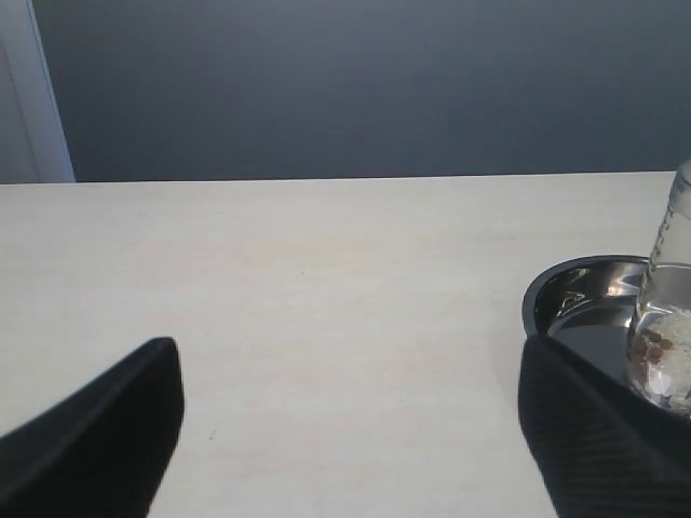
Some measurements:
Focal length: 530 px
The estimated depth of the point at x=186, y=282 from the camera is 49.5 cm.
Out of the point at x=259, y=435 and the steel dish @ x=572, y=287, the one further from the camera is the steel dish @ x=572, y=287.
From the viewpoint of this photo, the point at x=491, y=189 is 69.4 cm away.
